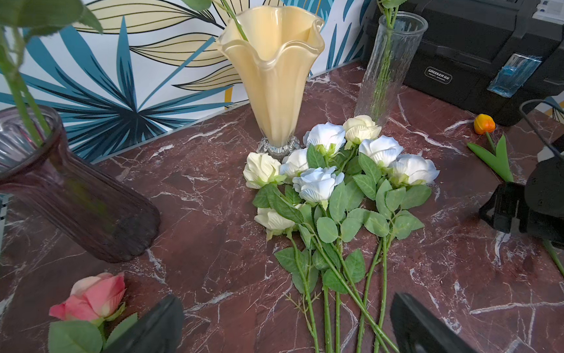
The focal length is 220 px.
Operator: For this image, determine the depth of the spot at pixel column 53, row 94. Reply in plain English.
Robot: Its depth is about 397 millimetres.
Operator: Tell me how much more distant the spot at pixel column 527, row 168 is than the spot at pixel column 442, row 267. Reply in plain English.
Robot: The spot at pixel column 527, row 168 is farther by 98 millimetres.
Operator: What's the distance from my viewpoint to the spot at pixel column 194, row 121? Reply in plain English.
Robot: It's about 550 millimetres away.
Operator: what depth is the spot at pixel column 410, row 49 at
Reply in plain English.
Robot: Around 372 millimetres.
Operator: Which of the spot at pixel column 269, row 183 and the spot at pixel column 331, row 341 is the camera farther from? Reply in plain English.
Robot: I'd go with the spot at pixel column 269, row 183.
